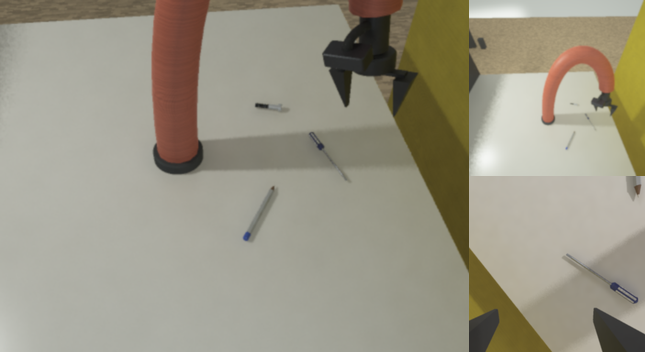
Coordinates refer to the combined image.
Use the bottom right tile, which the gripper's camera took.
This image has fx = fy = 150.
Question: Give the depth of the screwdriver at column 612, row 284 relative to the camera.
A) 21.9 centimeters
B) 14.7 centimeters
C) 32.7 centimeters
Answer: A

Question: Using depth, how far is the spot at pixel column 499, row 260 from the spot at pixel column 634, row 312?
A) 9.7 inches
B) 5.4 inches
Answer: A

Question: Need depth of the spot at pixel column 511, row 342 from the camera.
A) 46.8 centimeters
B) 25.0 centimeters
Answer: A

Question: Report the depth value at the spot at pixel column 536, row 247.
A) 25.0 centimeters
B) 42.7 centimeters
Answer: A

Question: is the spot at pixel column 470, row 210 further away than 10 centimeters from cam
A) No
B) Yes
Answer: B

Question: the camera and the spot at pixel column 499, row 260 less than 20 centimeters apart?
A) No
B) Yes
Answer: A

